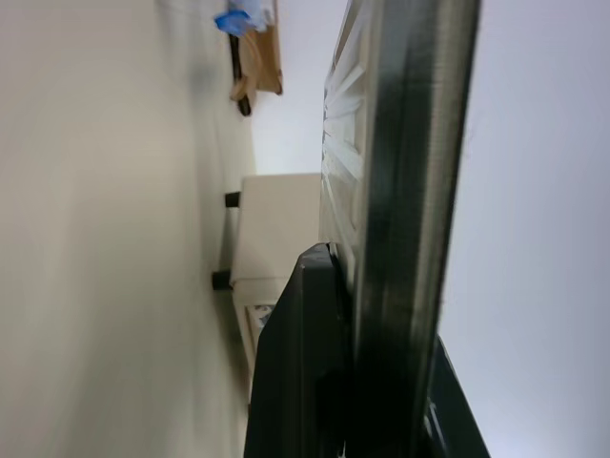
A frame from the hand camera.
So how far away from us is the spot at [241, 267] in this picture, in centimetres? Around 28.7 cm
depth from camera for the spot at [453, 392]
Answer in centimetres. Around 6.3 cm
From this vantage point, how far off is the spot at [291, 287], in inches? Around 2.9 in
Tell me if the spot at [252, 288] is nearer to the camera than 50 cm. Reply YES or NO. YES
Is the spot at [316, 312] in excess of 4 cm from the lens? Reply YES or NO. YES
